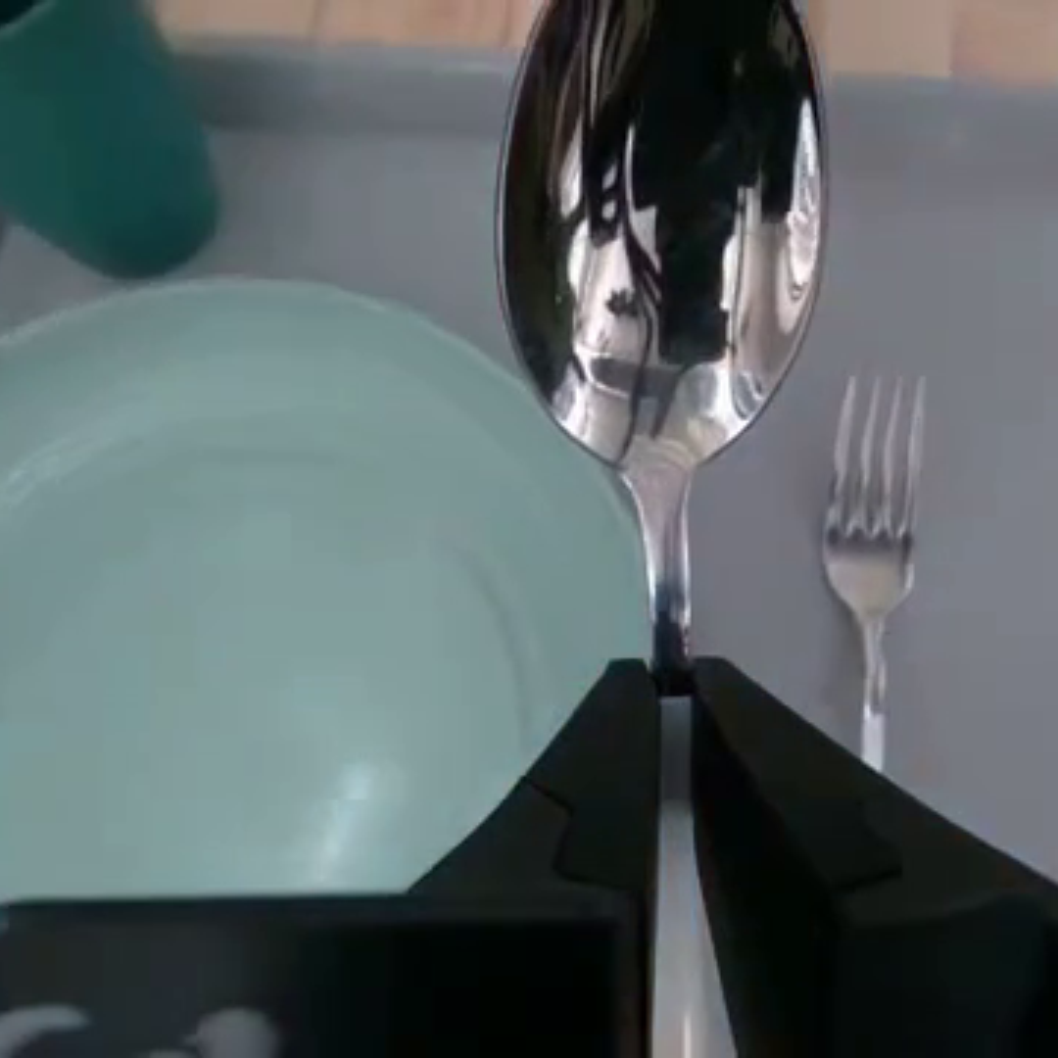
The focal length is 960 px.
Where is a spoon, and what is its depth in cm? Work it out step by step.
Pixel: (662, 160)
Opposite edges: (518, 348), (797, 348)
Size in the image = 797 − 518 = 279 px
True size ≈ 3.1 cm
Distance from the camera = focal length × true size ÷ size in the image = 960 × 3.1 ÷ 279 = 10.7 cm
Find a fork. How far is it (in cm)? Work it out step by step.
Pixel: (877, 459)
Opposite edges: (824, 568), (912, 574)
Size in the image = √((912 − 824)² + (574 − 568)²) = 88 px
True size ≈ 2.5 cm
Distance from the camera = focal length × true size ÷ size in the image = 960 × 2.5 ÷ 88 = 27.3 cm
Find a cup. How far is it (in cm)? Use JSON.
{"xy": [27, 83], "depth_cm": 22.5}
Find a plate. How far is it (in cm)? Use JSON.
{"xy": [183, 615], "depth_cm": 27.1}
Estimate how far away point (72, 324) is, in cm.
26.5
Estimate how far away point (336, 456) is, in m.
0.280
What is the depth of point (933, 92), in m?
0.298
